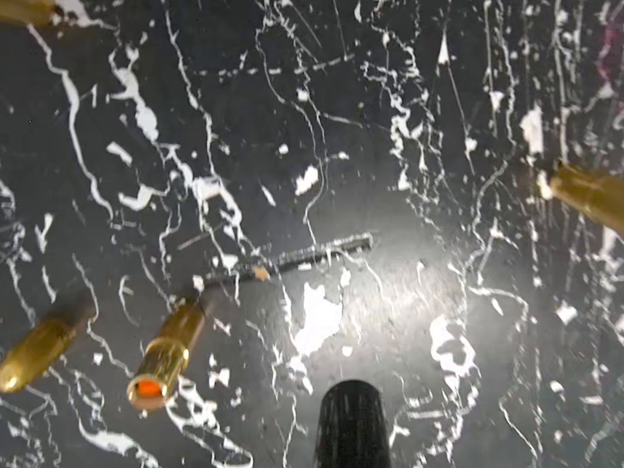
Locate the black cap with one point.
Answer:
(350, 452)

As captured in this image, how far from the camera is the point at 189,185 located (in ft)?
0.669

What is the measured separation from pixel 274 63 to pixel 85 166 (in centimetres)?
9.9

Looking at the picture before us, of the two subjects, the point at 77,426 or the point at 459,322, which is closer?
the point at 459,322

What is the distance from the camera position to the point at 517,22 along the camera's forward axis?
0.572ft

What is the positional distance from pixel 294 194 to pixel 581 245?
0.157 m

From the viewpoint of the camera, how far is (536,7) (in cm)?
17.2

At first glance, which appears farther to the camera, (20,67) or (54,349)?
(54,349)

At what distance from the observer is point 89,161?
0.203 metres

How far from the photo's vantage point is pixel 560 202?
0.197m

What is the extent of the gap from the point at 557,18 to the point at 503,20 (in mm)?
24

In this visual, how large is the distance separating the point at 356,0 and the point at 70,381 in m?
0.241

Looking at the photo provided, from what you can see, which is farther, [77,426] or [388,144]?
[77,426]

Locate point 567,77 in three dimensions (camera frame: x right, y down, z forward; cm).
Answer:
(11.9, -6.8, 17.9)

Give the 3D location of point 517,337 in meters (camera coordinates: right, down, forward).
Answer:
(0.123, 0.058, 0.222)

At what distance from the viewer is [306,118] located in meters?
0.192

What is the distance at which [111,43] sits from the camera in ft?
0.614

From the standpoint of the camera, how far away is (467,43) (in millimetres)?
178
